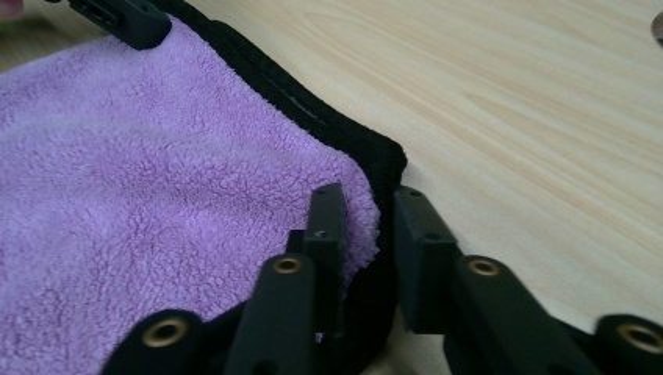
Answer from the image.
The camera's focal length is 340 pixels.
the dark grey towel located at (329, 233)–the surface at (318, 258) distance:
No dark grey towel in this image.
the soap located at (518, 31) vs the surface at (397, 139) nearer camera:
No soap in this image.
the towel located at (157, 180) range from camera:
10.5cm.
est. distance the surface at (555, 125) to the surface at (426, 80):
5.5cm.
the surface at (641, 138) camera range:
12.5cm.
